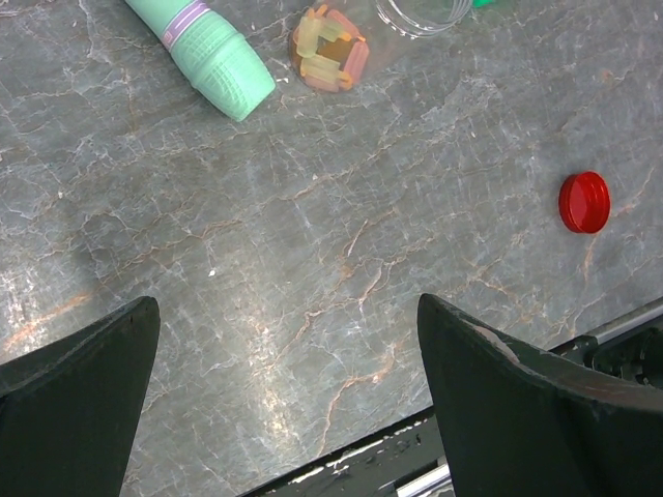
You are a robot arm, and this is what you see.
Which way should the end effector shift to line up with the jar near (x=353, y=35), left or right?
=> right
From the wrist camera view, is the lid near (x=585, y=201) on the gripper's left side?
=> no
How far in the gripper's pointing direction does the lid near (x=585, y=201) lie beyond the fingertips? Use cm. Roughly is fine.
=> 25 cm
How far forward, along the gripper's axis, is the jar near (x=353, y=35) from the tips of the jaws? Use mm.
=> 247 mm
